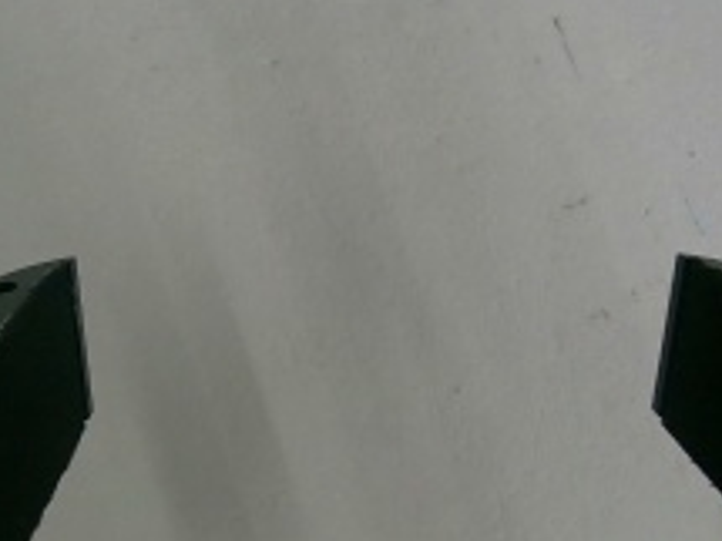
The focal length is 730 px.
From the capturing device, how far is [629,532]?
0.18m

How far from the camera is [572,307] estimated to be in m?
0.18

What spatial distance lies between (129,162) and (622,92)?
4.80 inches

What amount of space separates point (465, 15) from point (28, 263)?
118mm

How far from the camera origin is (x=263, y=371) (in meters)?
0.17

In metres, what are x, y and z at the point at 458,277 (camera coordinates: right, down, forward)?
(0.023, 0.002, 0.176)

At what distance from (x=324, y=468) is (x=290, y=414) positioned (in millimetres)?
14

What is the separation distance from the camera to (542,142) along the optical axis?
182mm

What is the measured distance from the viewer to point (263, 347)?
0.543ft

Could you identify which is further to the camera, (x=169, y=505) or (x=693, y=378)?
(x=169, y=505)

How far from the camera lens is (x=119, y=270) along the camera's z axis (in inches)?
6.28

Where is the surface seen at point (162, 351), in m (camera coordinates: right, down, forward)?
(-0.044, 0.018, 0.161)

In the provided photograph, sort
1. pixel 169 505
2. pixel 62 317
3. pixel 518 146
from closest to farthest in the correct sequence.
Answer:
1. pixel 62 317
2. pixel 169 505
3. pixel 518 146

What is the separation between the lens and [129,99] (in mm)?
161

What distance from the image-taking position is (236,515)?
0.16 metres

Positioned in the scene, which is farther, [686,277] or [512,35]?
[512,35]

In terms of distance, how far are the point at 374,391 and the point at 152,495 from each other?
0.06 metres

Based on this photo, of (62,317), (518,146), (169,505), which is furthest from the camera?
(518,146)

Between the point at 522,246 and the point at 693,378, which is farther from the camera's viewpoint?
the point at 522,246

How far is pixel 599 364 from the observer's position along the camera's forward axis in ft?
0.60

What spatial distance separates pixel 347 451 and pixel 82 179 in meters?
0.09

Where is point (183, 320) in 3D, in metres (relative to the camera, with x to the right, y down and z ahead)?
(-0.040, 0.011, 0.162)

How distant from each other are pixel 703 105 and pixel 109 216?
149mm
